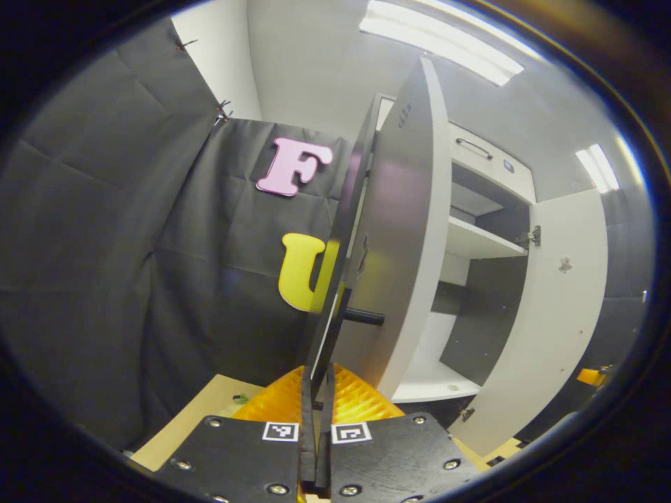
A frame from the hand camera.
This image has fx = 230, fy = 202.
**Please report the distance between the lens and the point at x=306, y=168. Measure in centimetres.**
Estimated at 89.5cm.

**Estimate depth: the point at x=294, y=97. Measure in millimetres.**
The point at x=294, y=97 sits about 1817mm away.

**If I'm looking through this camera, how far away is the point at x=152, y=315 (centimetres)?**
Approximately 60.0cm.

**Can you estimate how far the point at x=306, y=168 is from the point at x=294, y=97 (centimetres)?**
Roughly 175.1cm.

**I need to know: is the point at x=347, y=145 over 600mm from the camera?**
Yep.

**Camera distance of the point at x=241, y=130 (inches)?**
That's 33.1in.

